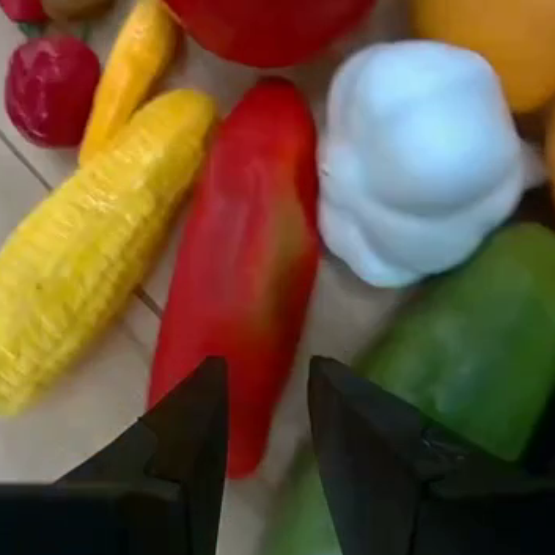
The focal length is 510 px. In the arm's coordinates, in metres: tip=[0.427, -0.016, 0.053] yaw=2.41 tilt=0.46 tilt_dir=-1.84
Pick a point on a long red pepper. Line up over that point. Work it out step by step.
Long red pepper: pixel (242, 269)
Going straight down, the gripper lands at: (286, 362)
Gap right in the image ≈ -0.011 m
Gap up in the image ≈ 0.025 m
Image right, in the arm's axes = (cos(yaw), sin(yaw)) = (cos(2.41), sin(2.41)) = (-0.744, 0.668)
Image up, in the arm's axes = (-sin(yaw), cos(yaw)) = (-0.668, -0.744)
Move = gap right × image right + gap up × image up = -0.011 × (-0.744, 0.668) + 0.025 × (-0.668, -0.744) = (-0.009, -0.026) m
Target = tip + move = (0.427, -0.016) + (-0.009, -0.026) = (0.418, -0.042) m
Distance to move = √((-0.009)² + (-0.026)²) = 0.028 m
Lined up already (within 0.02 m)? 0.028 ≥ 0.02, so no
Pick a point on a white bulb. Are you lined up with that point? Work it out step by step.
White bulb: pixel (417, 158)
Going straight down, the gripper lands at: (286, 362)
Gap right in the image ≈ 0.032 m
Gap up in the image ≈ 0.046 m
Image right, in the arm's axes = (cos(yaw), sin(yaw)) = (cos(2.41), sin(2.41)) = (-0.744, 0.668)
Image up, in the arm's axes = (-sin(yaw), cos(yaw)) = (-0.668, -0.744)
Move = gap right × image right + gap up × image up = 0.032 × (-0.744, 0.668) + 0.046 × (-0.668, -0.744) = (-0.055, -0.013) m
Target = tip + move = (0.427, -0.016) + (-0.055, -0.013) = (0.372, -0.029) m
Distance to move = √((-0.055)² + (-0.013)²) = 0.057 m
Lined up (within 0.02 m)? 0.057 ≥ 0.02, so no
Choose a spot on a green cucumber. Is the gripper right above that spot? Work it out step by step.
Green cucumber: pixel (470, 354)
Going straight down, the gripper lands at: (286, 362)
Gap right in the image ≈ 0.045 m
Gap up in the image ≈ 0.003 m
Image right, in the arm's axes = (cos(yaw), sin(yaw)) = (cos(2.41), sin(2.41)) = (-0.744, 0.668)
Image up, in the arm's axes = (-sin(yaw), cos(yaw)) = (-0.668, -0.744)
Move = gap right × image right + gap up × image up = 0.045 × (-0.744, 0.668) + 0.003 × (-0.668, -0.744) = (-0.035, 0.028) m
Target = tip + move = (0.427, -0.016) + (-0.035, 0.028) = (0.392, 0.012) m
Distance to move = √((-0.035)² + 0.028²) = 0.045 m
Lined up (within 0.02 m)? 0.045 ≥ 0.02, so no
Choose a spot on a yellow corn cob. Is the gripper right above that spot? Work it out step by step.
Yellow corn cob: pixel (69, 258)
Going straight down, the gripper lands at: (286, 362)
Gap right in the image ≈ -0.060 m
Gap up in the image ≈ 0.029 m
Image right, in the arm's axes = (cos(yaw), sin(yaw)) = (cos(2.41), sin(2.41)) = (-0.744, 0.668)
Image up, in the arm's axes = (-sin(yaw), cos(yaw)) = (-0.668, -0.744)
Move = gap right × image right + gap up × image up = -0.060 × (-0.744, 0.668) + 0.029 × (-0.668, -0.744) = (0.025, -0.062) m
Target = tip + move = (0.427, -0.016) + (0.025, -0.062) = (0.452, -0.078) m
Distance to move = √(0.025² + (-0.062)²) = 0.067 m
Lined up (within 0.02 m)? 0.067 ≥ 0.02, so no
